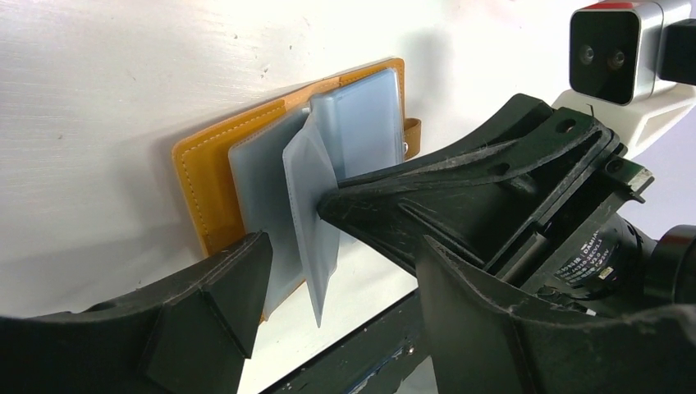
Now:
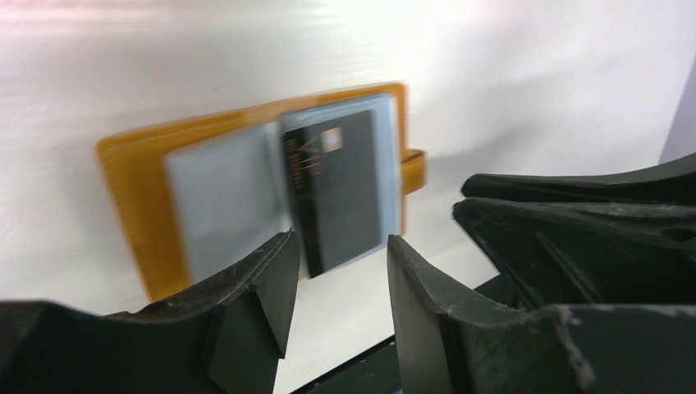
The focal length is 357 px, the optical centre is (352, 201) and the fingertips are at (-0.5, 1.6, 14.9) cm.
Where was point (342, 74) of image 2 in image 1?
[360, 54]
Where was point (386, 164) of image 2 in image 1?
[394, 135]
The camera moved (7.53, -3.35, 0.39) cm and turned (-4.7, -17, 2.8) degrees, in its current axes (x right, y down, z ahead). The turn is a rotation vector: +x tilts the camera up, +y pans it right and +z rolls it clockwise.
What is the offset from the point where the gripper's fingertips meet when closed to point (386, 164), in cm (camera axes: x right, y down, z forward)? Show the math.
In image 1: (394, 135)
Lens distortion: small
Without the rotation = (394, 135) rotated by (4.7, 17, -2.8) degrees = (506, 92)
Parallax in x = 506 - 386 = 120 px
Pixels from centre = 506 - 352 = 154 px
Depth = (focal length × move right - pixels from centre × move ahead) / parallax = (357 × 7.53 - 154 × 0.39) / 120 = (2688.21 - 60.06) / 120 = 2628.15 / 120 = 21.9 cm
Right of the camera = (x - centre x) × depth / focal length = (386 - 352) × 21.9 / 357 = 2.1 cm
Down from the camera = (y - centre y) × depth / focal length = (164 - 201) × 21.9 / 357 = -2.3 cm
Offset = (right, down, depth) - fingertips = (2.1, -2.3, 21.9) - (-0.5, 1.6, 14.9) = (2.6, -3.9, 7.0) cm
Between the fingers? no
